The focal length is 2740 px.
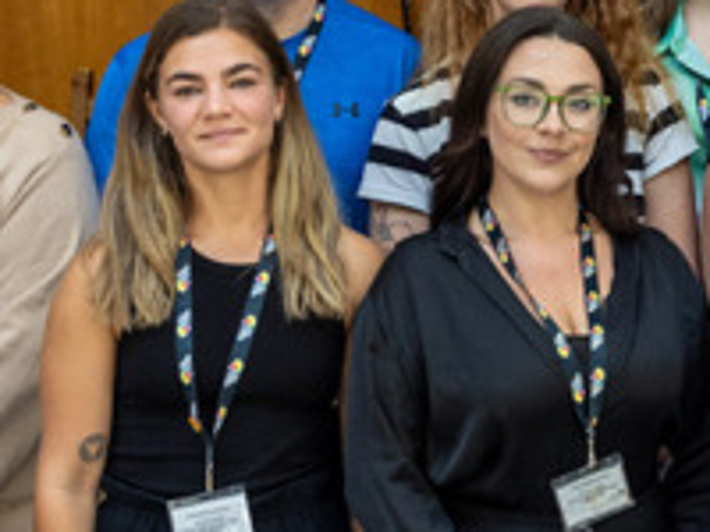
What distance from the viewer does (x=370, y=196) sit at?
12.4ft

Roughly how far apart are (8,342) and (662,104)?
92 centimetres

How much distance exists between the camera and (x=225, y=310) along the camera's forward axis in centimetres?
327

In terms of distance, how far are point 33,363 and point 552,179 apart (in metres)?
0.84

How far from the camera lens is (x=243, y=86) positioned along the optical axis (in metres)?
3.27

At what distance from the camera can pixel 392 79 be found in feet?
13.4

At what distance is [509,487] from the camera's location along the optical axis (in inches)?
123

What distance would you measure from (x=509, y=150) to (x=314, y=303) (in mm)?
298

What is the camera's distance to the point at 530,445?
3.10 metres

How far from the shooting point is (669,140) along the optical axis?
373cm

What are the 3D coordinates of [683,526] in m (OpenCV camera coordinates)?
(0.38, 0.31, 3.22)

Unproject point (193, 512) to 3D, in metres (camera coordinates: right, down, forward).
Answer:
(-0.18, 0.28, 3.22)

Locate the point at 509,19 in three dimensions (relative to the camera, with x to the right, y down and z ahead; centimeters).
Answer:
(18, -29, 323)

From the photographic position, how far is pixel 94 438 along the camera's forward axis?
3.26m

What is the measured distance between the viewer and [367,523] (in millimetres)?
3149
